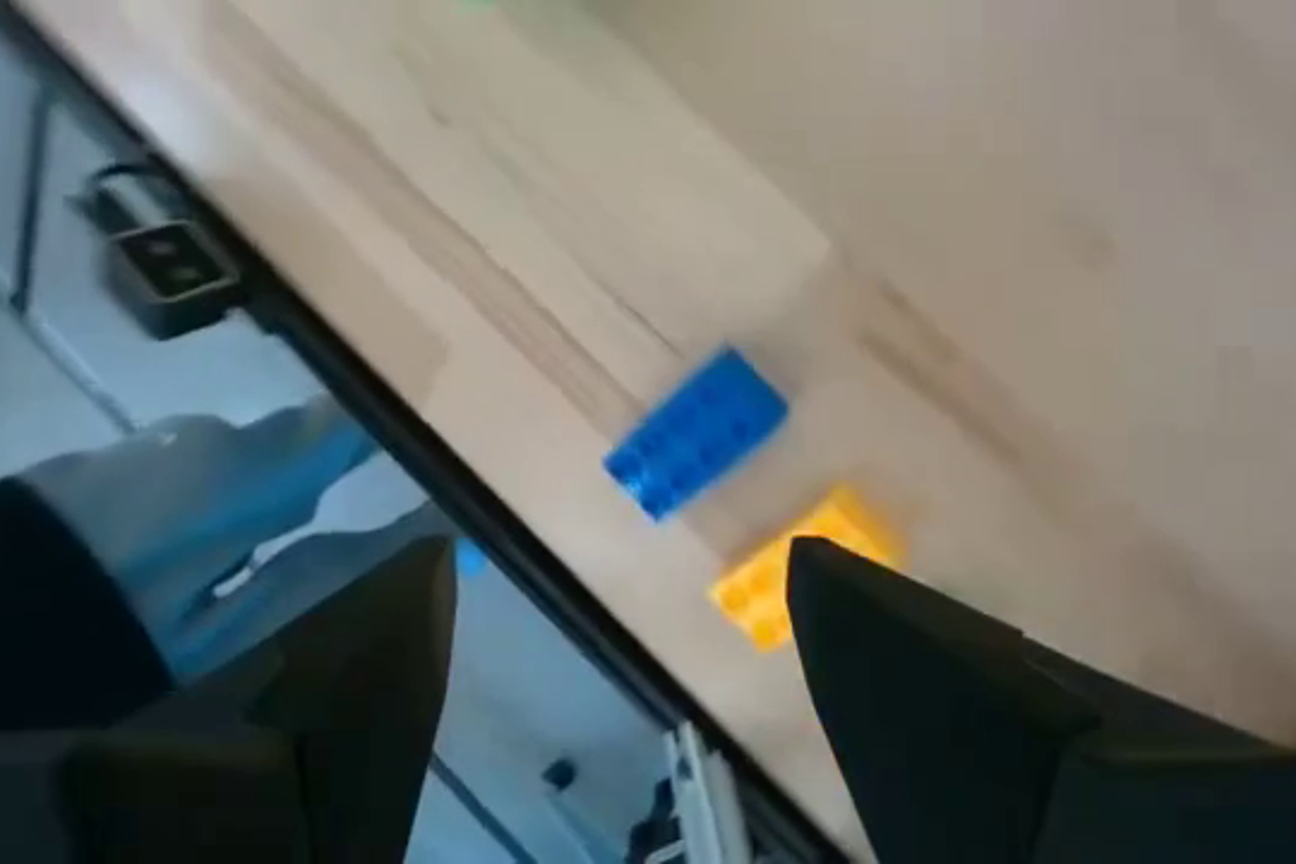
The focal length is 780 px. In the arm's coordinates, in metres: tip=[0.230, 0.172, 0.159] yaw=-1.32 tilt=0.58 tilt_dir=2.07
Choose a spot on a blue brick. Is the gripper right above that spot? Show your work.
Blue brick: at (702, 430)
Going straight down, the gripper lands at: (885, 269)
Offset right in the image ≈ -0.045 m
Offset up in the image ≈ -0.058 m
Image right, in the arm's axes = (cos(yaw), sin(yaw)) = (cos(-1.32), sin(-1.32)) = (0.248, -0.969)
Image up, in the arm's axes = (-sin(yaw), cos(yaw)) = (0.969, 0.248)
Move = offset right × image right + offset up × image up = -0.045 × (0.248, -0.969) + (-0.058) × (0.969, 0.248) = (-0.067, 0.029) m
New position = tip + move = (0.230, 0.172) + (-0.067, 0.029) = (0.163, 0.201) m
Length of the move = √((-0.067)² + 0.029²) = 0.073 m
Lined up (within 0.02 m)? 0.073 ≥ 0.02, so no
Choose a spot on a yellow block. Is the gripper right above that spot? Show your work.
Yellow block: at (750, 589)
Going straight down, the gripper lands at: (885, 269)
Offset right in the image ≈ -0.017 m
Offset up in the image ≈ -0.108 m
Image right, in the arm's axes = (cos(yaw), sin(yaw)) = (cos(-1.32), sin(-1.32)) = (0.248, -0.969)
Image up, in the arm's axes = (-sin(yaw), cos(yaw)) = (0.969, 0.248)
Move = offset right × image right + offset up × image up = -0.017 × (0.248, -0.969) + (-0.108) × (0.969, 0.248) = (-0.109, -0.010) m
New position = tip + move = (0.230, 0.172) + (-0.109, -0.010) = (0.121, 0.162) m
Length of the move = √((-0.109)² + (-0.010)²) = 0.109 m
Lined up (within 0.02 m)? 0.109 ≥ 0.02, so no
